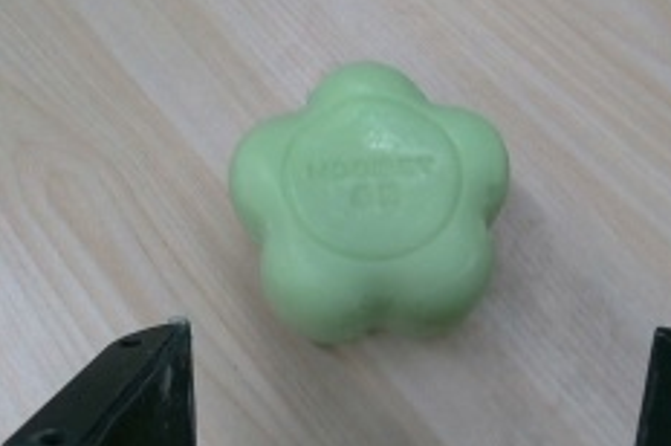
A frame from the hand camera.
The real-world width of the pale green soap bar is close to 6.1 cm.
The picture puts the pale green soap bar at a depth of 13.6 cm.
